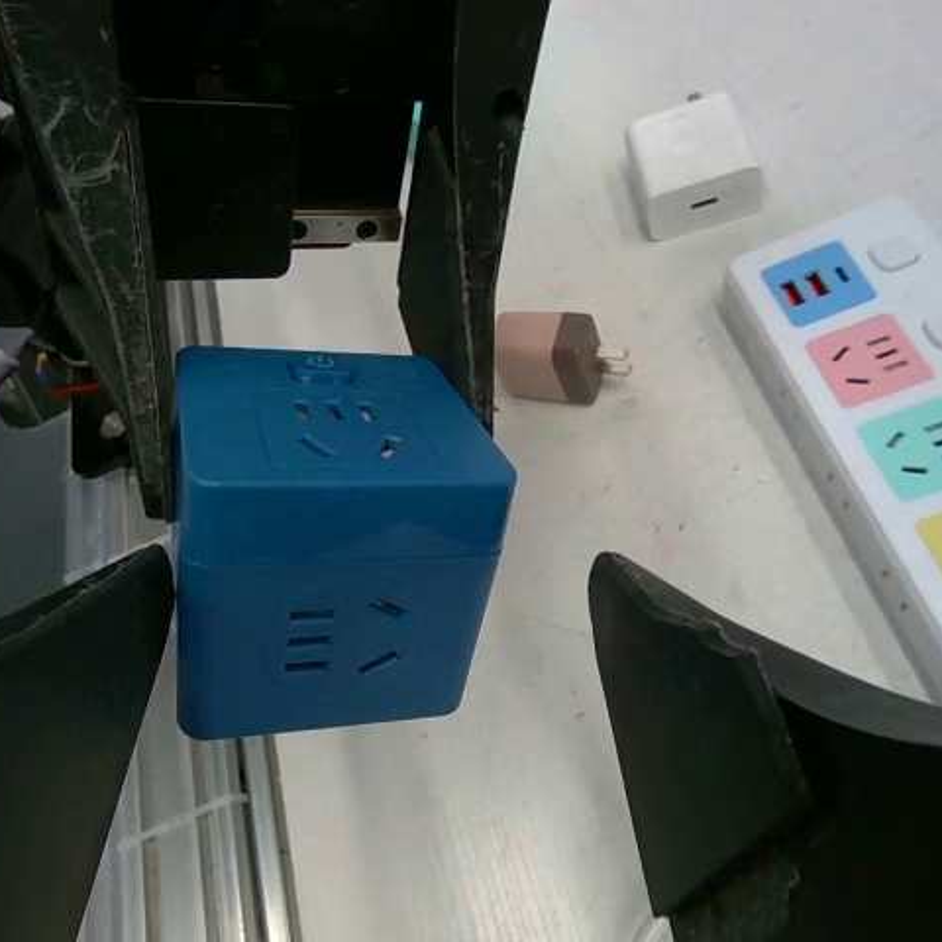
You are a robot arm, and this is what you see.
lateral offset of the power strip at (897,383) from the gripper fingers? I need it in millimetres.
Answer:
189 millimetres to the right, roughly.
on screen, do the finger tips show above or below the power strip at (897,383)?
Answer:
In the shot, the finger tips are below the power strip at (897,383).
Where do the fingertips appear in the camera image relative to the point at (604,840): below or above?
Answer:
In the camera image, the fingertips are above the point at (604,840).
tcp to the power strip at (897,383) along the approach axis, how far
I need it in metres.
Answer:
0.130 metres.
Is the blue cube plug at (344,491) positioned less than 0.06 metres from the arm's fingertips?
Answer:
yes
